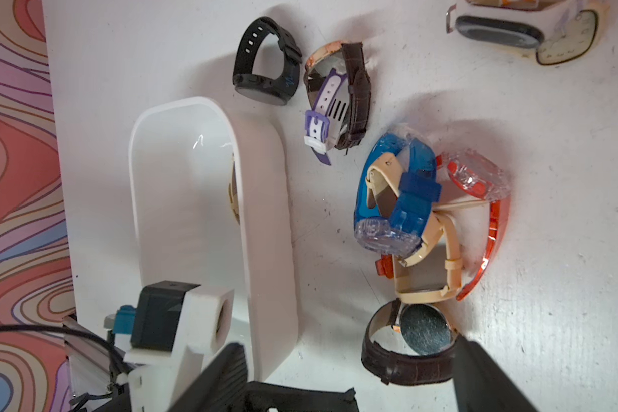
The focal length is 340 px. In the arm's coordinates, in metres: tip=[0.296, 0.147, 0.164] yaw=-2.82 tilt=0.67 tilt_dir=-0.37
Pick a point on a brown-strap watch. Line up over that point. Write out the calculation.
Brown-strap watch: at (410, 359)
Spot straight below the gripper: (478, 237)
Error right in the image ≈ -0.031 m
Error up in the image ≈ -0.069 m
Image right, in the arm's axes = (cos(yaw), sin(yaw)) = (cos(-2.82), sin(-2.82)) = (-0.949, -0.316)
Image up, in the arm's axes = (-sin(yaw), cos(yaw)) = (0.316, -0.949)
Move = error right × image right + error up × image up = -0.031 × (-0.949, -0.316) + (-0.069) × (0.316, -0.949) = (0.008, 0.075) m
Goal = tip + move = (0.296, 0.147) + (0.008, 0.075) = (0.304, 0.222) m
Distance to move = √(0.008² + 0.075²) = 0.075 m
Lined up before moving (within 0.02 m)? 0.075 ≥ 0.02, so no
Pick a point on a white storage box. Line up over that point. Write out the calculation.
White storage box: at (263, 232)
Spot straight below the gripper: (478, 237)
Error right in the image ≈ -0.159 m
Error up in the image ≈ -0.009 m
Image right, in the arm's axes = (cos(yaw), sin(yaw)) = (cos(-2.82), sin(-2.82)) = (-0.949, -0.316)
Image up, in the arm's axes = (-sin(yaw), cos(yaw)) = (0.316, -0.949)
Move = error right × image right + error up × image up = -0.159 × (-0.949, -0.316) + (-0.009) × (0.316, -0.949) = (0.148, 0.059) m
Goal = tip + move = (0.296, 0.147) + (0.148, 0.059) = (0.444, 0.206) m
Distance to move = √(0.148² + 0.059²) = 0.159 m
Lined up before moving (within 0.02 m)? 0.159 ≥ 0.02, so no
